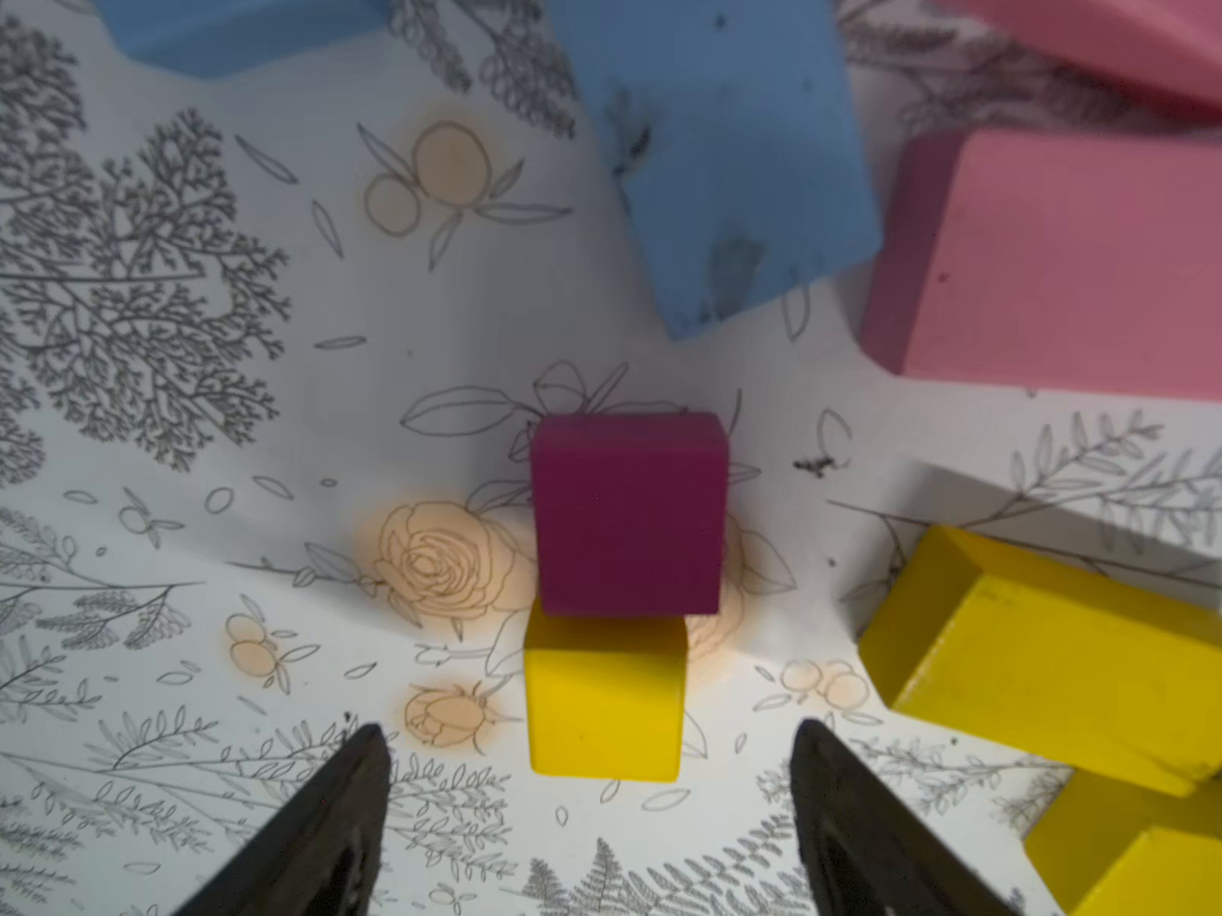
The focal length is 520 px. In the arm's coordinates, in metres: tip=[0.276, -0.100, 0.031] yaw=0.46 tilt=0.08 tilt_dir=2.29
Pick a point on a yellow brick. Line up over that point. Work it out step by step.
Yellow brick: pixel (1132, 850)
Spot straight below the gripper: (583, 733)
Error right in the image ~ 0.107 m
Error up in the image ~ -0.024 m
Image right, in the arm's axes = (cos(yaw), sin(yaw)) = (cos(0.46), sin(0.46)) = (0.896, 0.444)
Image up, in the arm's axes = (-sin(yaw), cos(yaw)) = (-0.444, 0.896)
Move = error right * image right + error up * image up = 0.107 * (0.896, 0.444) + (-0.024) * (-0.444, 0.896) = (0.107, 0.026) m
Goal = tip + move = (0.276, -0.100) + (0.107, 0.026) = (0.383, -0.074) m
Distance to move = sqrt(0.107**2 + 0.026**2) = 0.110 m
Lined up to begin with (within 0.02 m)? 0.110 >= 0.02, so no
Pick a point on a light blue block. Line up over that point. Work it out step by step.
Light blue block: pixel (711, 77)
Spot straight below the gripper: (583, 733)
Error right in the image ~ 0.016 m
Error up in the image ~ 0.097 m
Image right, in the arm's axes = (cos(yaw), sin(yaw)) = (cos(0.46), sin(0.46)) = (0.896, 0.444)
Image up, in the arm's axes = (-sin(yaw), cos(yaw)) = (-0.444, 0.896)
Move = error right * image right + error up * image up = 0.016 * (0.896, 0.444) + 0.097 * (-0.444, 0.896) = (-0.029, 0.094) m
Goal = tip + move = (0.276, -0.100) + (-0.029, 0.094) = (0.247, -0.006) m
Distance to move = sqrt((-0.029)**2 + 0.094**2) = 0.098 m
Lined up to begin with (within 0.02 m)? 0.098 >= 0.02, so no
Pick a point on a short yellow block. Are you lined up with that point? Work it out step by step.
Short yellow block: pixel (1014, 648)
Spot straight below the gripper: (583, 733)
Error right in the image ~ 0.071 m
Error up in the image ~ 0.022 m
Image right, in the arm's axes = (cos(yaw), sin(yaw)) = (cos(0.46), sin(0.46)) = (0.896, 0.444)
Image up, in the arm's axes = (-sin(yaw), cos(yaw)) = (-0.444, 0.896)
Move = error right * image right + error up * image up = 0.071 * (0.896, 0.444) + 0.022 * (-0.444, 0.896) = (0.054, 0.051) m
Goal = tip + move = (0.276, -0.100) + (0.054, 0.051) = (0.330, -0.049) m
Distance to move = sqrt(0.054**2 + 0.051**2) = 0.074 m
Lined up (within 0.02 m)? 0.074 >= 0.02, so no
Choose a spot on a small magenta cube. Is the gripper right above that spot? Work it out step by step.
Small magenta cube: pixel (629, 475)
Spot straight below the gripper: (583, 733)
Error right in the image ~ 0.008 m
Error up in the image ~ 0.050 m
Image right, in the arm's axes = (cos(yaw), sin(yaw)) = (cos(0.46), sin(0.46)) = (0.896, 0.444)
Image up, in the arm's axes = (-sin(yaw), cos(yaw)) = (-0.444, 0.896)
Move = error right * image right + error up * image up = 0.008 * (0.896, 0.444) + 0.050 * (-0.444, 0.896) = (-0.015, 0.048) m
Goal = tip + move = (0.276, -0.100) + (-0.015, 0.048) = (0.261, -0.052) m
Distance to move = sqrt((-0.015)**2 + 0.048**2) = 0.050 m
Lined up (within 0.02 m)? 0.050 >= 0.02, so no
